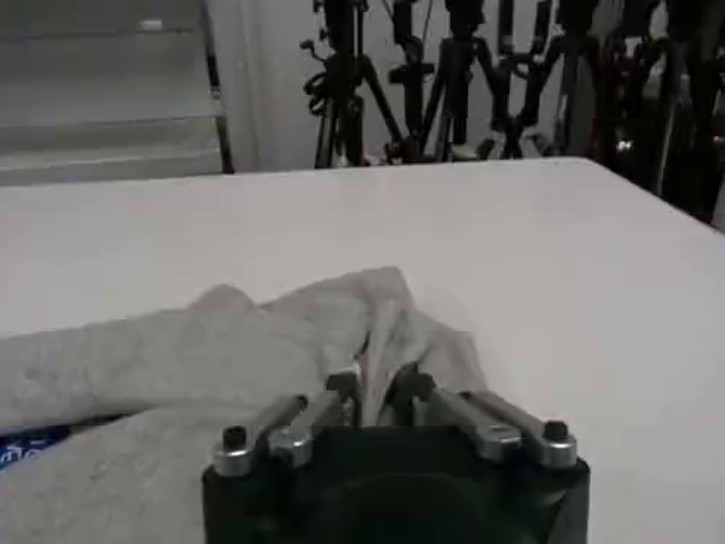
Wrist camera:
distance camera the spot at [172, 127]
Tell me briefly.

The depth is 1.178 meters.

distance camera the spot at [672, 70]
Tell me briefly.

The depth is 1.126 meters.

distance camera the spot at [614, 456]
Tell me briefly.

The depth is 0.199 meters.

